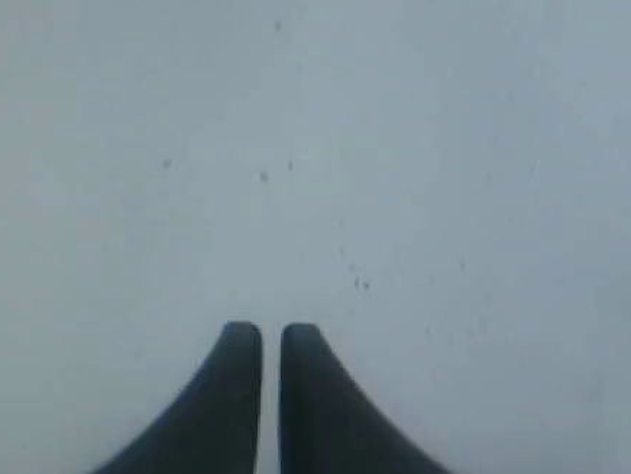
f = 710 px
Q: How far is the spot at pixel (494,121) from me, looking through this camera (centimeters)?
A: Roughly 60.8 cm from the viewpoint.
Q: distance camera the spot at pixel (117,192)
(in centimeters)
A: The spot at pixel (117,192) sits about 58.2 cm away.
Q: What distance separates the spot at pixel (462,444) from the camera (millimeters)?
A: About 648 mm.
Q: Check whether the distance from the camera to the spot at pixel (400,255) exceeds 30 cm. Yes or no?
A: Yes
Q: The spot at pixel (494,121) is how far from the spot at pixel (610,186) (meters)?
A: I'd say 0.116 m.
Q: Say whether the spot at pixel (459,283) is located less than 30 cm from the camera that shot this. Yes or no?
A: No
